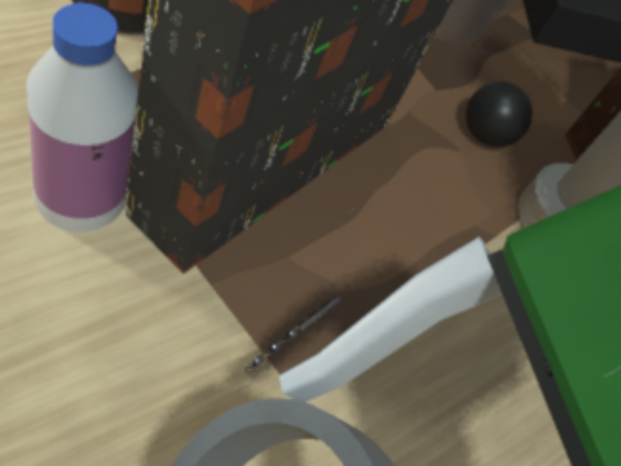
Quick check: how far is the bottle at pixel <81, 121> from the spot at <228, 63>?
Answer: It's about 4.0 in.
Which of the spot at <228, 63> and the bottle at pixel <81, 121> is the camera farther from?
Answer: The bottle at pixel <81, 121> lies farther out.
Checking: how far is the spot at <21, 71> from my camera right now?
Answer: About 20.1 in from the camera.
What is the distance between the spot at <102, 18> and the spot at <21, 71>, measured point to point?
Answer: Just about 7.2 in.
